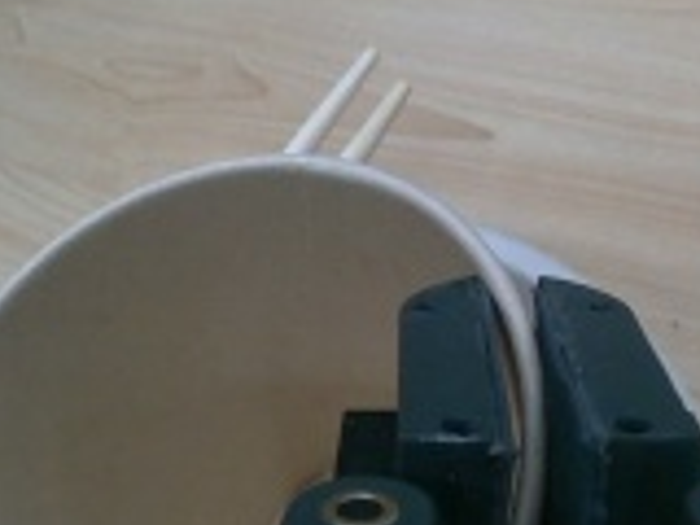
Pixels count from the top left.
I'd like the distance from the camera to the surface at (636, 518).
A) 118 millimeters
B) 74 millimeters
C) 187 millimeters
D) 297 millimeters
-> B
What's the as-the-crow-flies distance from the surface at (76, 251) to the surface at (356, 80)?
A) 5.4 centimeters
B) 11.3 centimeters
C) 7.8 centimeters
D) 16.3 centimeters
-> D
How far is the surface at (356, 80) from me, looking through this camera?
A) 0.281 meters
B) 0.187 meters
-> A
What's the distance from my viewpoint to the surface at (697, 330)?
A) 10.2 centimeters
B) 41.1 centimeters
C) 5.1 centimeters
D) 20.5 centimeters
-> D
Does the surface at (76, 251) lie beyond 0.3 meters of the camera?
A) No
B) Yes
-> A
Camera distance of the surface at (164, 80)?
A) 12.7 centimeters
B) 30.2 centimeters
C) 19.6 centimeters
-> B
